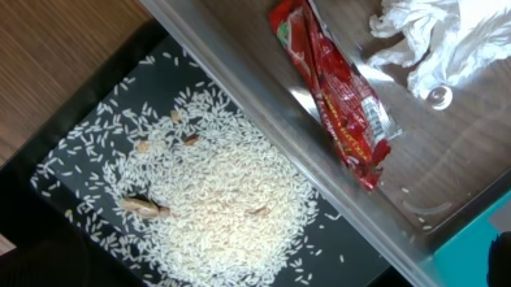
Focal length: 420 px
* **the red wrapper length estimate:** 13 centimetres
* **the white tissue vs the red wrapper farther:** the red wrapper
